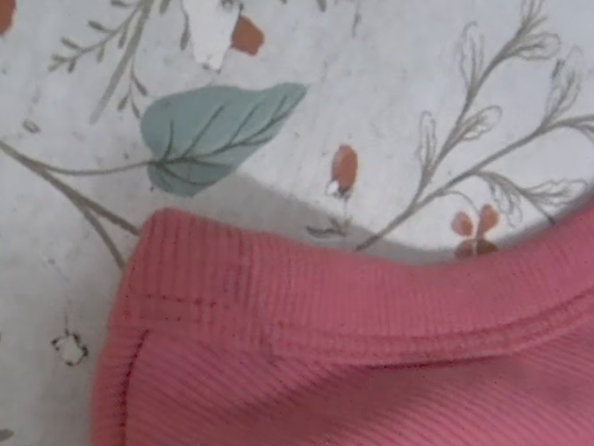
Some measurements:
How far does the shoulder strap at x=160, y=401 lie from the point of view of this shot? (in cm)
10.1
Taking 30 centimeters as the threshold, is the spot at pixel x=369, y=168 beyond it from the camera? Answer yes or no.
No
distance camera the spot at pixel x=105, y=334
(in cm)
10.1
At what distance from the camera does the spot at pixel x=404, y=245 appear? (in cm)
13.3
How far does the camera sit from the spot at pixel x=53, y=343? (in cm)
9.6
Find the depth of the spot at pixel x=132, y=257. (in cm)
10.4
